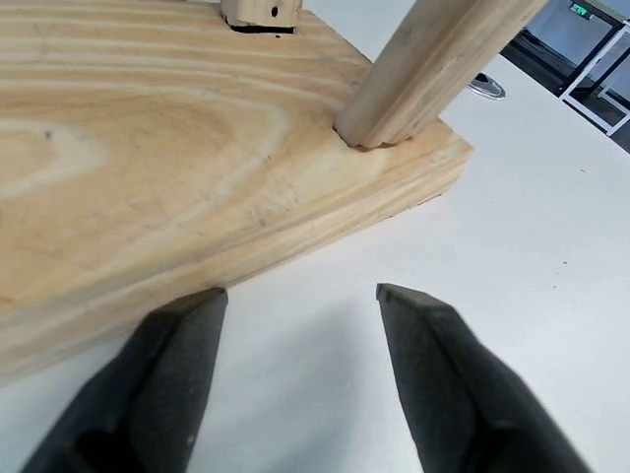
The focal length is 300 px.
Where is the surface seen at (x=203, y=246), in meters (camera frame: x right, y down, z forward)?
(-0.032, -0.004, 0.087)

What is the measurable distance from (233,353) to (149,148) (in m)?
0.073

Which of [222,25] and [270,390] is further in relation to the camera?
[222,25]

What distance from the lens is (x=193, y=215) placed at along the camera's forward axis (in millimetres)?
90

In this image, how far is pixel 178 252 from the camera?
0.276 feet

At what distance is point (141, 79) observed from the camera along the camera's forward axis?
0.395 ft

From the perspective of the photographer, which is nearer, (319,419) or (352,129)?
(319,419)

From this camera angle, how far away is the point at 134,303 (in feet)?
0.277

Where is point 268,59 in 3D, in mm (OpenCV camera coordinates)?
(-23, -106, 159)

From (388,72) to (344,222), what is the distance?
6.0cm

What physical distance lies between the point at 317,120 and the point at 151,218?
89 mm

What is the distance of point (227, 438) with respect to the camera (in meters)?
0.087

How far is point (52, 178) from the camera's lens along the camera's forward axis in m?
0.084

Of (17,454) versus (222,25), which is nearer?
(17,454)

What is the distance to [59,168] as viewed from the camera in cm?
8.6

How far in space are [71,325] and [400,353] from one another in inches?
3.49

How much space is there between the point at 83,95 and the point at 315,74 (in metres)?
0.109

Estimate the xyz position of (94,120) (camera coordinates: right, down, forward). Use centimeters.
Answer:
(-7.3, -4.7, 10.0)

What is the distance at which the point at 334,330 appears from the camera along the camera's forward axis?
112mm

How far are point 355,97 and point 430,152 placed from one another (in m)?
0.049

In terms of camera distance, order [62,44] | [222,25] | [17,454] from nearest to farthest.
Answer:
[17,454] → [62,44] → [222,25]

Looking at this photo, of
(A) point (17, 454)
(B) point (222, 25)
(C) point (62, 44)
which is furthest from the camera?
(B) point (222, 25)

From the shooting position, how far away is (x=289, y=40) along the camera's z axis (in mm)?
182
